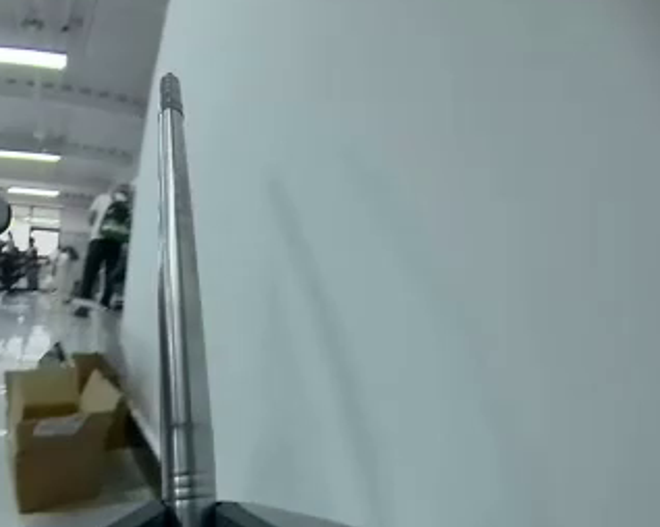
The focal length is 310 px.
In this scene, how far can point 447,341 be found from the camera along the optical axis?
0.212m

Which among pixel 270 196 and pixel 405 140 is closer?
pixel 405 140

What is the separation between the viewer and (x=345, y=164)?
0.292 meters

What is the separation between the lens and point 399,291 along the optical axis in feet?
0.794

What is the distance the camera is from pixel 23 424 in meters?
0.275

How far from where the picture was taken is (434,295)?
0.734 ft

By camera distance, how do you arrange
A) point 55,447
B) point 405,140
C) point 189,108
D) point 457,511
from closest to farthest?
point 457,511 < point 405,140 < point 55,447 < point 189,108

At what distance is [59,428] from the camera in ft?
1.069

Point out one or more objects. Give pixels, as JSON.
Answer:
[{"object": "handle", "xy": [179, 322]}]

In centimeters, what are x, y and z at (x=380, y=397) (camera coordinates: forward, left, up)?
(23.7, -4.3, -9.9)

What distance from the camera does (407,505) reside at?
0.200 meters

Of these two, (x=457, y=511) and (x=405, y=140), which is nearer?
(x=457, y=511)

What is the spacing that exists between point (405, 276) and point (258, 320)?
18.2cm

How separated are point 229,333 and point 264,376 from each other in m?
0.094

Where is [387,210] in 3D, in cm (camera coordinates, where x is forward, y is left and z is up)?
(25.8, -4.4, 4.0)

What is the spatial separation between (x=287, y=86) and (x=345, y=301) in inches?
10.30

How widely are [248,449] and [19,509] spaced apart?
45.7cm

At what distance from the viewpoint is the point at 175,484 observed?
0.267 ft
